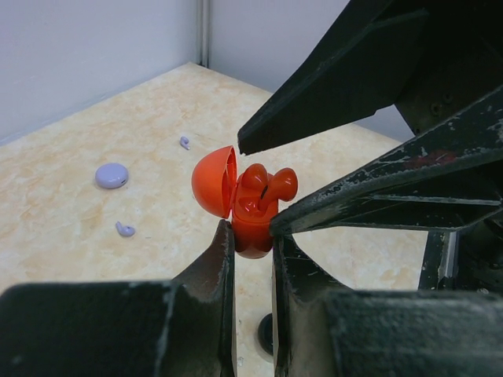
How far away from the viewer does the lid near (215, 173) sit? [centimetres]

12.7 cm.

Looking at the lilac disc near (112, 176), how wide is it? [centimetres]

4.9 cm.

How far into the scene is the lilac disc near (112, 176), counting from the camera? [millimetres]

488 mm.

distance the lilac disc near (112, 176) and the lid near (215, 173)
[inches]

16.5 in.

